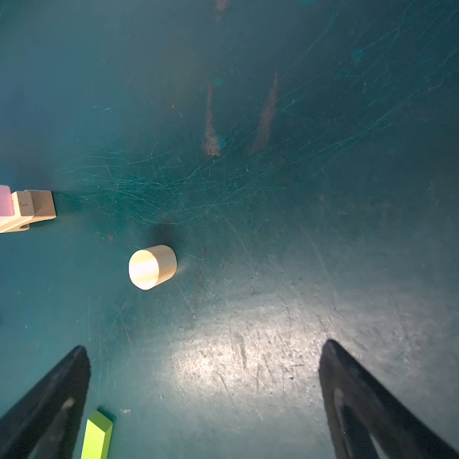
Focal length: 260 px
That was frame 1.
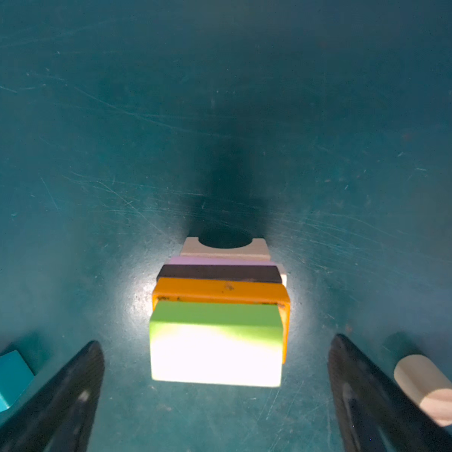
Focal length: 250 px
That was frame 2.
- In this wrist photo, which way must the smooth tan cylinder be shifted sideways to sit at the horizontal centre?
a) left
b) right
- a
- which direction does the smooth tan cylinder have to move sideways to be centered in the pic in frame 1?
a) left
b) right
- b
